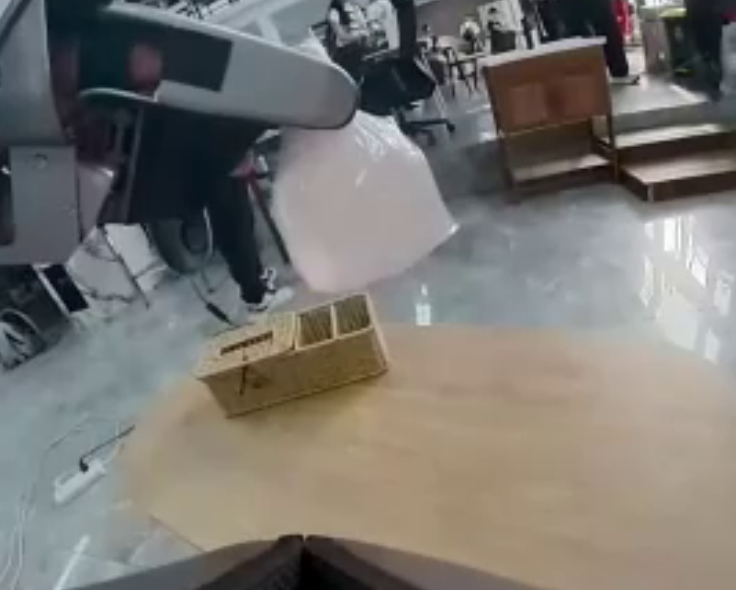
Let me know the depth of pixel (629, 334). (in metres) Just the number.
1.26
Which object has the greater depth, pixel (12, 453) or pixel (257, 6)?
pixel (257, 6)
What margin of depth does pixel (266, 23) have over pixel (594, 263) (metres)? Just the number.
5.18
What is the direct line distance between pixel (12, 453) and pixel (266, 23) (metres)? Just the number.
7.80
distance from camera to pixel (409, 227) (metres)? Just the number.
0.19
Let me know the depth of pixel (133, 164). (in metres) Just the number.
0.17
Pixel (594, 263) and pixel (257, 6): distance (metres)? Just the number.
7.71
